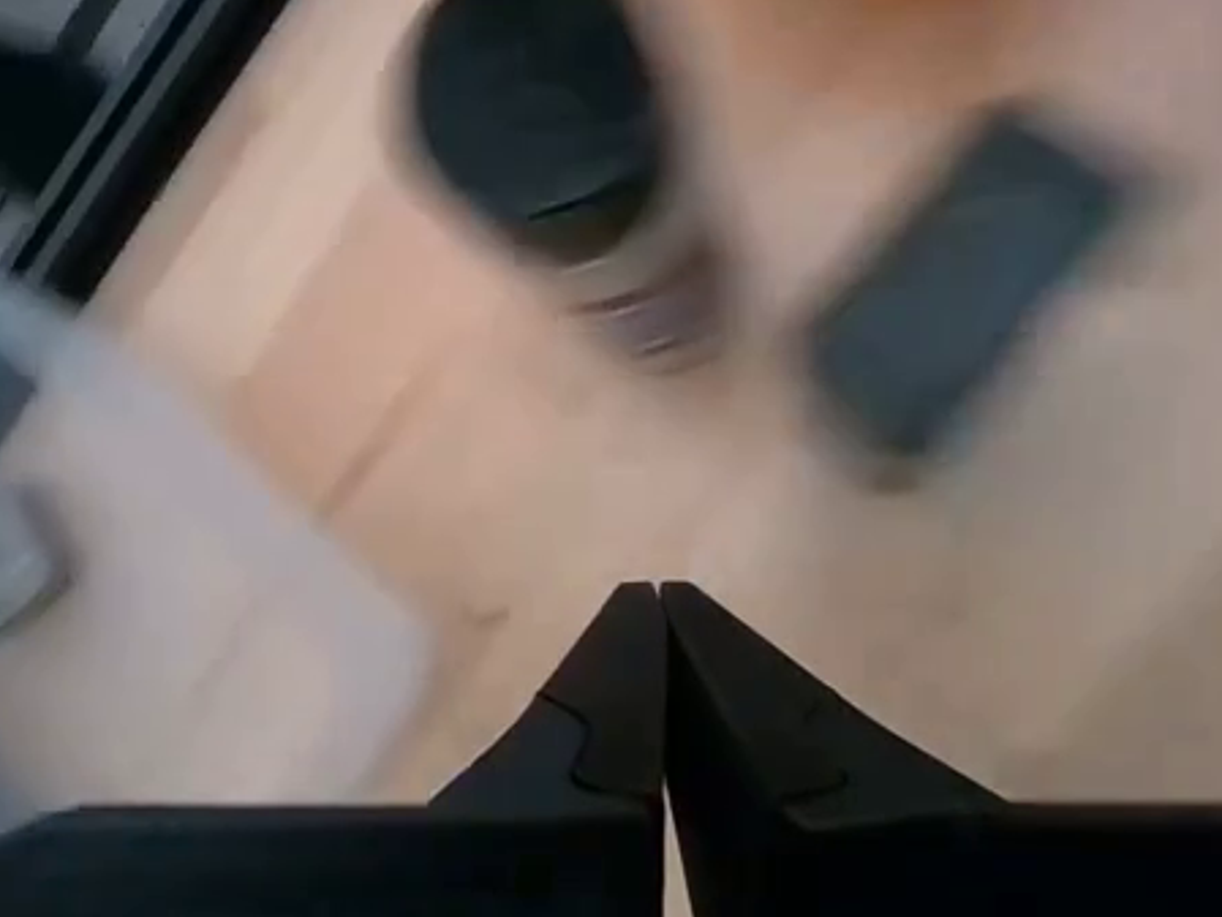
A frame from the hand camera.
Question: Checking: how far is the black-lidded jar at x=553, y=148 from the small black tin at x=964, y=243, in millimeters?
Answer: 65

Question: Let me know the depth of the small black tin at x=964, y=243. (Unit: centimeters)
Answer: 13.7

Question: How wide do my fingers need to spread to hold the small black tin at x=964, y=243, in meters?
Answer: 0.024

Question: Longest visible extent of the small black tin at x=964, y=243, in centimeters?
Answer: 5.3

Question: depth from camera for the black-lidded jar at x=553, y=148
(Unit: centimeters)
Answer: 12.8

